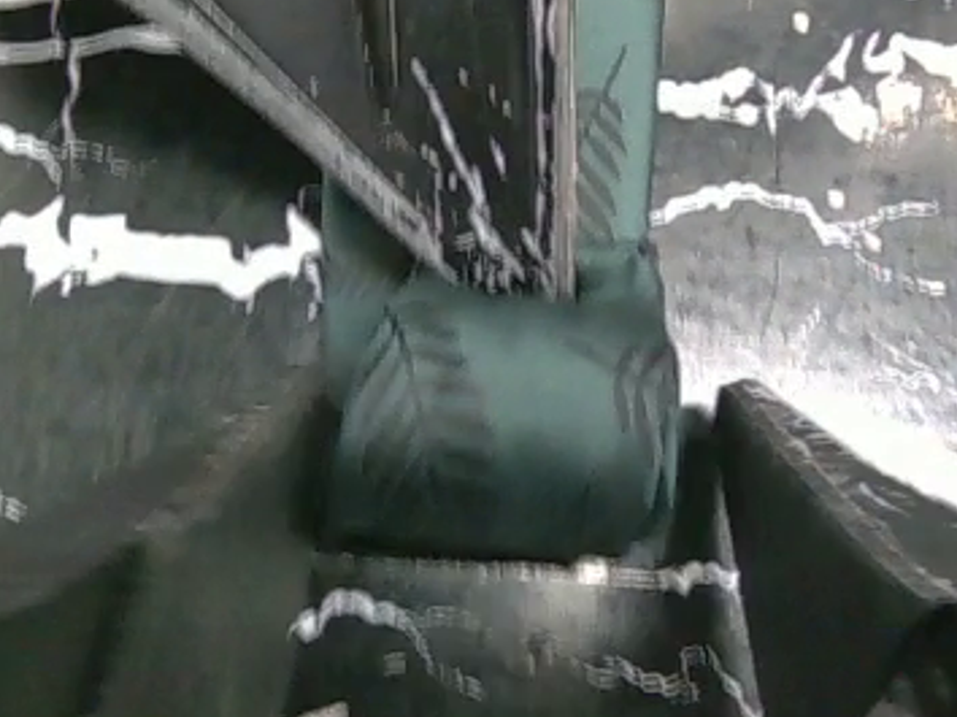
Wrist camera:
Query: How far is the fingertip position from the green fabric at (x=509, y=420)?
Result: 0.027 metres, roughly.
